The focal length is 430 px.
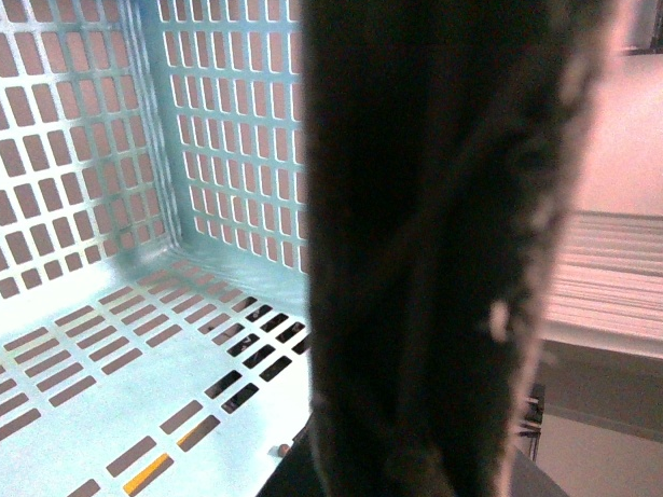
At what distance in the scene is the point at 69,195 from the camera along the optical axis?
0.289 metres

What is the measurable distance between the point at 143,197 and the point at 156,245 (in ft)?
0.138

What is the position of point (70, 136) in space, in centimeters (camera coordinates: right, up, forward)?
(-17.0, 7.3, 28.0)

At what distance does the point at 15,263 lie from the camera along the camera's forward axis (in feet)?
0.908

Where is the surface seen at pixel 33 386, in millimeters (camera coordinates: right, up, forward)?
(-176, -82, 253)

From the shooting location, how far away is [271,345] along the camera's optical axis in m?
0.277

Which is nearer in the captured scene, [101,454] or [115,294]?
[101,454]

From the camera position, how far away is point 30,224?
0.911 feet

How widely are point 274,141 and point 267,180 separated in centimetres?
2.8

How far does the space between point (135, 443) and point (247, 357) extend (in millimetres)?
76

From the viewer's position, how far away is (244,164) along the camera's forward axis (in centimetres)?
30.3

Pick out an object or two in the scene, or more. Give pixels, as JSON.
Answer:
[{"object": "dark blurred handle", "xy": [443, 248]}]

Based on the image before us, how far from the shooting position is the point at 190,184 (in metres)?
0.339

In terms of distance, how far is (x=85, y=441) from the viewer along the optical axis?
22.6 centimetres

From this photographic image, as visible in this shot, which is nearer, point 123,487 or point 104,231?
point 123,487

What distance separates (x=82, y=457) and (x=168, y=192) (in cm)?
20.0

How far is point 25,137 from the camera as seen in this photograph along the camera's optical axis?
260 mm

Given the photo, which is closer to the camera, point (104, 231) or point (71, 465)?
point (71, 465)
